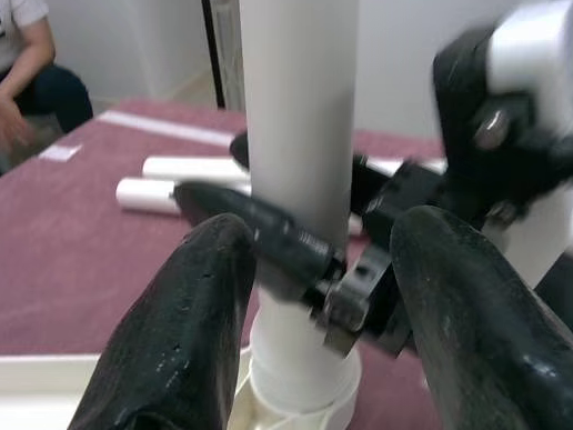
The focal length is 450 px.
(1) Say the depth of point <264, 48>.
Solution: 144mm
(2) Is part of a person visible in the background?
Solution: Yes, at the upper left.
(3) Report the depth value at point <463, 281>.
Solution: 69mm
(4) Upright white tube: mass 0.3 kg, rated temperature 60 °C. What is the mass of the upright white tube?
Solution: 0.3 kg
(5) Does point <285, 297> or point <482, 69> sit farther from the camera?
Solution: point <285, 297>
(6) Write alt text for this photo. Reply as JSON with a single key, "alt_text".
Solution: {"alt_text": "Close-up from a robot's wrist camera of black gripper fingers around an upright white tube, with more white tubes lying on a dull red surface behind."}
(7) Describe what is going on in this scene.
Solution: Dark gripper fingers are in the foreground, and another black gripper is at an upright white tube that sits in a pale round fitting. More white tubes lie on a dull red surface behind it. Part of a seated person can be seen in the upper left corner.
